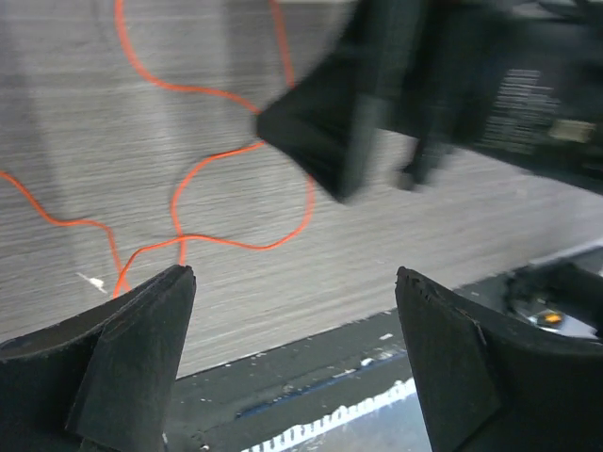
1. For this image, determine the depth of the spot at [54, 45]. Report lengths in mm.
202 mm
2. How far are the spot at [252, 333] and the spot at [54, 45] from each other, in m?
0.243 m
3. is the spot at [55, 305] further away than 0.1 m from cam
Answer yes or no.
yes
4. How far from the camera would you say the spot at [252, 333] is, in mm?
317 mm
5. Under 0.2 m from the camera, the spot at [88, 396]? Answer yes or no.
yes
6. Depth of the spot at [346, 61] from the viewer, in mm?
146 mm
